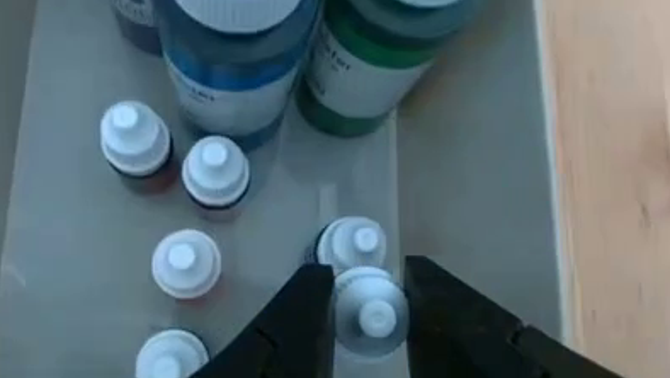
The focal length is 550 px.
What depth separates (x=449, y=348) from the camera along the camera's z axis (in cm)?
7.6

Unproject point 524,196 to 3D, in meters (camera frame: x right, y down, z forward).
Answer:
(0.041, 0.002, 0.121)

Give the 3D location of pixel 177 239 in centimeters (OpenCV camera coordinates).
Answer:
(-3.9, 1.3, 13.5)

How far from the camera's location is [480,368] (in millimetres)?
66

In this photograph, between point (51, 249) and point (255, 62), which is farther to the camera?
point (51, 249)

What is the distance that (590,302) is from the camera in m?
0.20

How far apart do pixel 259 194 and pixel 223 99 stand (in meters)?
0.06

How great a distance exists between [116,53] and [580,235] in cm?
17.6

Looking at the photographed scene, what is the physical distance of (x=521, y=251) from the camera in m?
0.12

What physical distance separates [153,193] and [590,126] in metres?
0.16

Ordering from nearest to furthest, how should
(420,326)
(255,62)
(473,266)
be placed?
(420,326) < (255,62) < (473,266)

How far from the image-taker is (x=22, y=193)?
0.17 m

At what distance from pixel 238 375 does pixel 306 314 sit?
1.8 cm

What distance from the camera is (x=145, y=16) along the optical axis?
0.16 meters

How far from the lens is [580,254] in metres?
0.20

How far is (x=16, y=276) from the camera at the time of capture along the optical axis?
162mm

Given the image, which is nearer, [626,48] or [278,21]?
[278,21]

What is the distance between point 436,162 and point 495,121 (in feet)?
0.11

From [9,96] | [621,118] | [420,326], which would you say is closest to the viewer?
[420,326]

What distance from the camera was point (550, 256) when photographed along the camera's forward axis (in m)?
0.11

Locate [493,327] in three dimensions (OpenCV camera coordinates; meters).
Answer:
(0.021, 0.019, 0.075)
